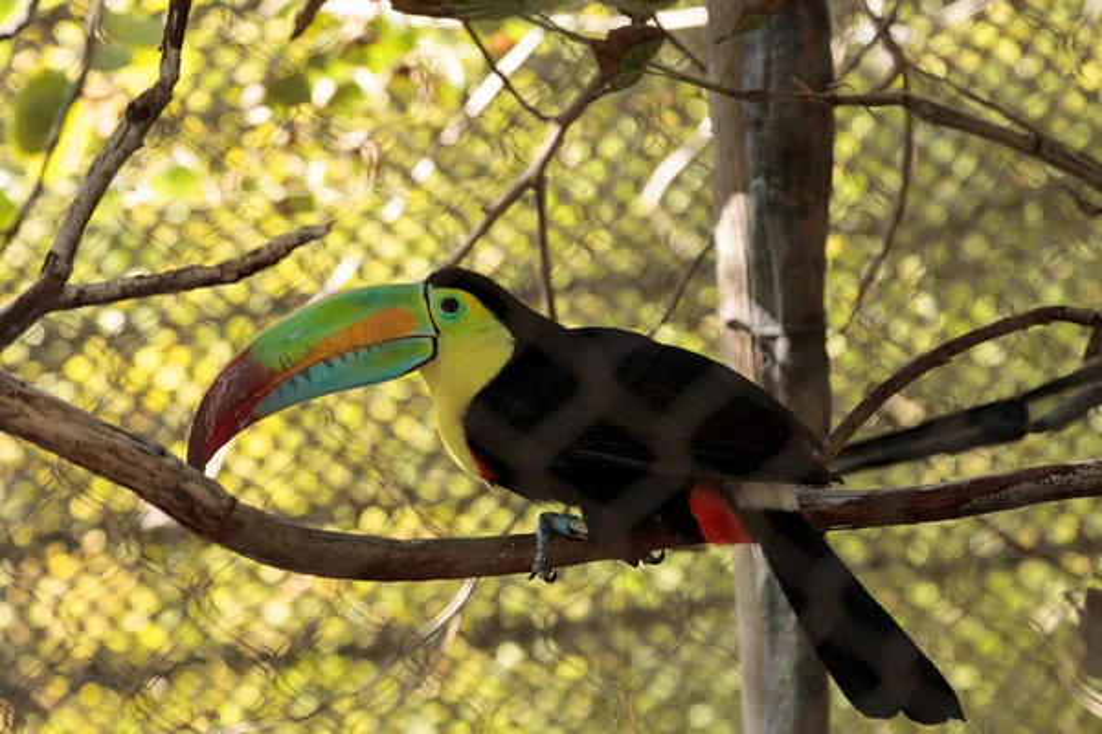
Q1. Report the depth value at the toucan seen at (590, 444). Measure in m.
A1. approximately 1.068m

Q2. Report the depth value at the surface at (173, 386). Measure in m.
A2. approximately 1.333m

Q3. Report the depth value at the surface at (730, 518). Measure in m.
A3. approximately 1.073m

